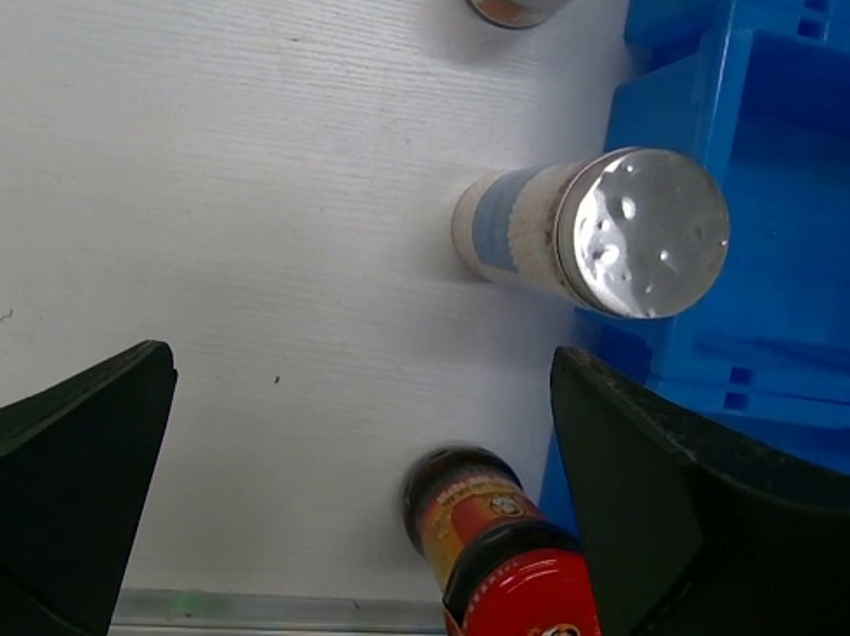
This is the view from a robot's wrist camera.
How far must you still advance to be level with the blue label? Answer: Around 13.7 cm to go.
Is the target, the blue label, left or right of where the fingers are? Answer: Right, judging by the image.
